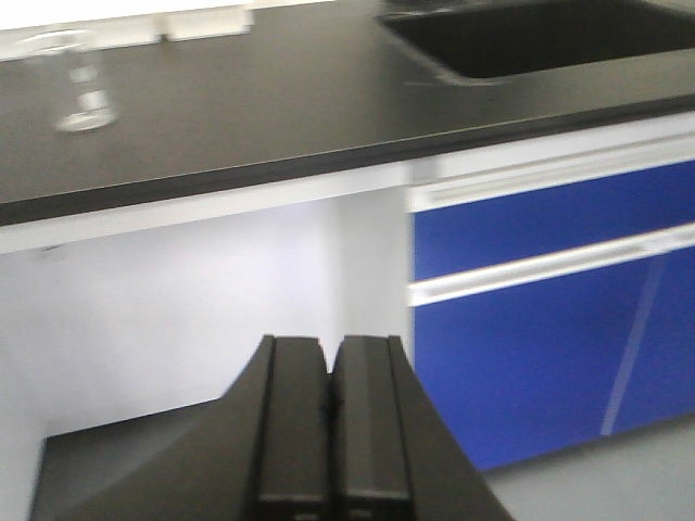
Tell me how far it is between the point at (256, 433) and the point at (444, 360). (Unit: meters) 0.706 m
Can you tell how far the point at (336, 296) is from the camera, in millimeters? 1204 mm
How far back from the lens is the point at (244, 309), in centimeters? 116.2 cm
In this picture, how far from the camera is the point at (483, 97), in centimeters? 62.1 cm
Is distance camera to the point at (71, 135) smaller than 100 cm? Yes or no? Yes
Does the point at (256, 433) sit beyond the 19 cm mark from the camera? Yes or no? No
